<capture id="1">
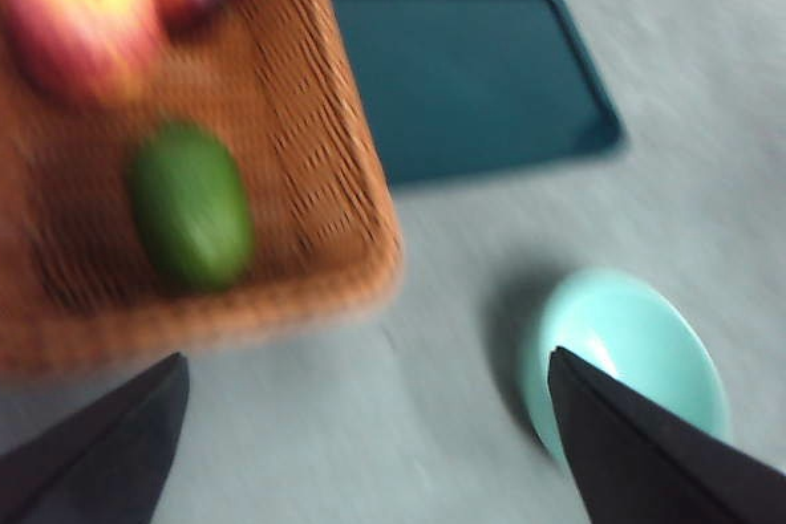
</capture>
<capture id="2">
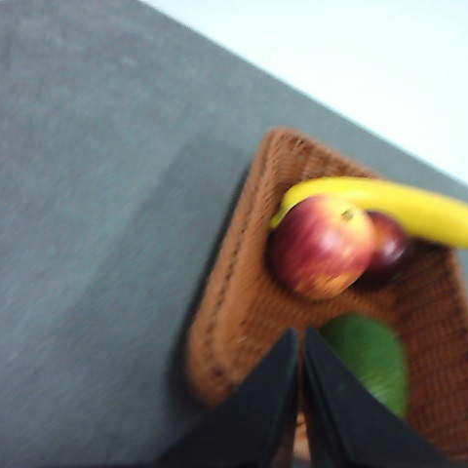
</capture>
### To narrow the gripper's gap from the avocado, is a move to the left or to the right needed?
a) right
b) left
a

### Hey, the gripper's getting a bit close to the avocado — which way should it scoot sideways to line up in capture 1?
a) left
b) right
a

